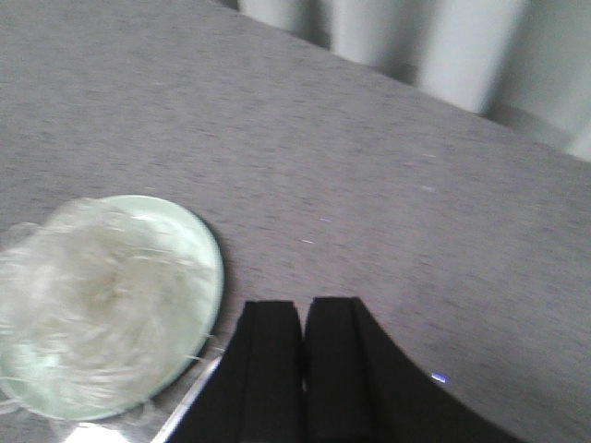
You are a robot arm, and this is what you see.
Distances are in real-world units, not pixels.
### Give an estimate of the distance between the spot at 34,123 and the spot at 587,165.
around 54.0 cm

### Give an estimate of the distance between the spot at 187,295 and the spot at 562,149.
around 35.6 cm

### Give an estimate of the distance between the spot at 253,191 and the spot at 73,118.
around 21.7 cm

### Find the distance between the spot at 187,295 and the camera.
around 36.8 cm

### Of the spot at 34,123 and the spot at 562,149, which sits deeper in the scene?
the spot at 34,123

### Can you tell me which is farther away, the spot at 587,165 or the spot at 73,118?
the spot at 73,118

### For this image, determine the depth of the spot at 383,65.
around 48.3 cm

### I need to know if the spot at 253,191 is closer than 20 cm to the camera. Return a boolean.
false

